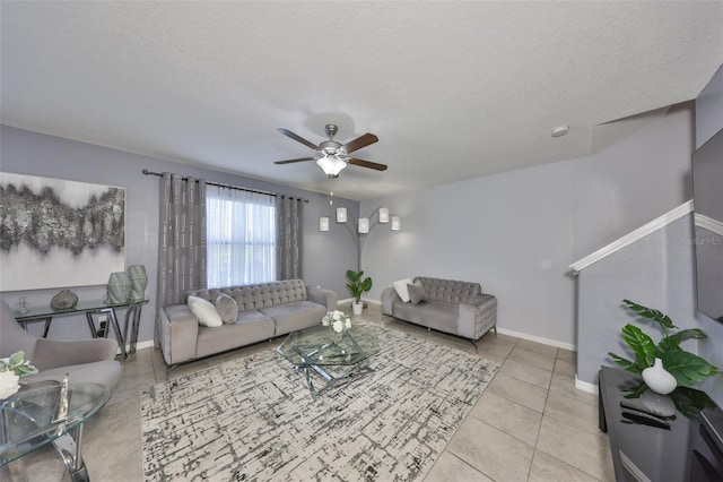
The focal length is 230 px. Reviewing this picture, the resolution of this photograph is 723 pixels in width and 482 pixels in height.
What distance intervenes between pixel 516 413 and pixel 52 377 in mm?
3665

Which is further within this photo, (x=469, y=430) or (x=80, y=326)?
(x=80, y=326)

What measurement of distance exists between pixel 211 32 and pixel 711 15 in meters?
2.71

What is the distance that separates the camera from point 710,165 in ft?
4.75

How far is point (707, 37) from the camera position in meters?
1.37

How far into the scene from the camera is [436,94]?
187 cm

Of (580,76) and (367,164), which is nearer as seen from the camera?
(580,76)

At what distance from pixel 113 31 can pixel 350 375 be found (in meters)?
3.19

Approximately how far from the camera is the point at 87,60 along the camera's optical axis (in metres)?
1.55

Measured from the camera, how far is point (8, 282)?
2395mm

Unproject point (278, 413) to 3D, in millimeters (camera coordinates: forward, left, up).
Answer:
(1973, 698, -1448)

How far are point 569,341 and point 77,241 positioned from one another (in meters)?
6.35

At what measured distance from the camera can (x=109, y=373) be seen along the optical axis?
6.07 feet

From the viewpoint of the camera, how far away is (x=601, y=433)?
1762mm

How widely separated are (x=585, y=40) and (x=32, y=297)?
530 centimetres

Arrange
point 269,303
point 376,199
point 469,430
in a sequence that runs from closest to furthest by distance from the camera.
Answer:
1. point 469,430
2. point 269,303
3. point 376,199

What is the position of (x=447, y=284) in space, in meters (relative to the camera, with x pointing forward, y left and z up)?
(4.24, -1.56, -0.79)

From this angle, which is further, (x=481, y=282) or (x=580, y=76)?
(x=481, y=282)

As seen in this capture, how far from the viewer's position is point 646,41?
1.39 meters

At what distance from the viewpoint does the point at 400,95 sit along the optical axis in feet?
6.19

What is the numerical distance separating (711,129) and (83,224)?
602cm

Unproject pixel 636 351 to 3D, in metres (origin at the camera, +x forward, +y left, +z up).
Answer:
(1.78, -2.09, -0.84)

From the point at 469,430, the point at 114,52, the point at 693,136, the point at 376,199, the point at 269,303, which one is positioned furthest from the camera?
the point at 376,199
